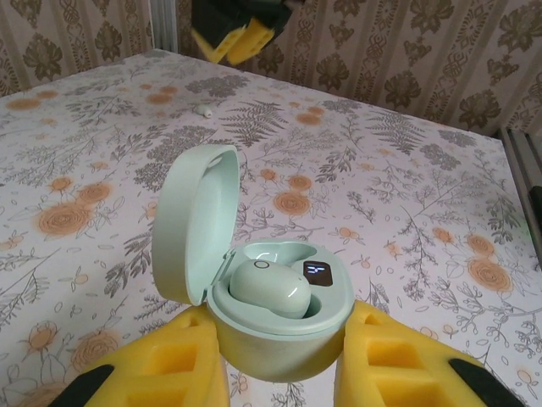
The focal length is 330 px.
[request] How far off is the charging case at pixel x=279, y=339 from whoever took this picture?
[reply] 7.2 centimeters
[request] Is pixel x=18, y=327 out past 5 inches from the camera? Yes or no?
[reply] yes
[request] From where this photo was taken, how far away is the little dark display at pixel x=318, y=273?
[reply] 9.8 centimeters
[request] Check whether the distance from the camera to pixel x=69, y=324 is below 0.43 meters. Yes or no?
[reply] yes
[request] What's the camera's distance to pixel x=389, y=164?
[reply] 44.7 centimeters
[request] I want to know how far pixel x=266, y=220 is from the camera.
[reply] 33.2 centimeters
